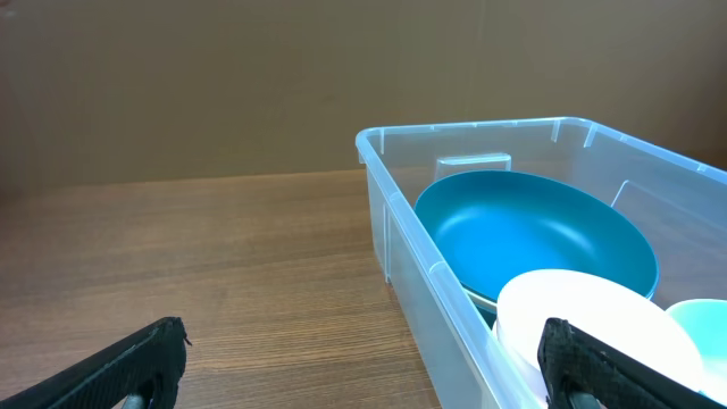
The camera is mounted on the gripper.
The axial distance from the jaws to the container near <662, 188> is 24 cm.
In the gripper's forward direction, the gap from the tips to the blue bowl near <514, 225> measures 28 cm.
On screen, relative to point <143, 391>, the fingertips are higher.
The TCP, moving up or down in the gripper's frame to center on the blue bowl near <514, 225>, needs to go 12 cm down.
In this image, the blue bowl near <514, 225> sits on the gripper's right.
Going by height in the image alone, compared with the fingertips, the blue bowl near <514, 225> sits higher.
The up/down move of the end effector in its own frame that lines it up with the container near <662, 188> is 6 cm down.
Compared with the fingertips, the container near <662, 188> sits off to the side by 27 cm to the right.
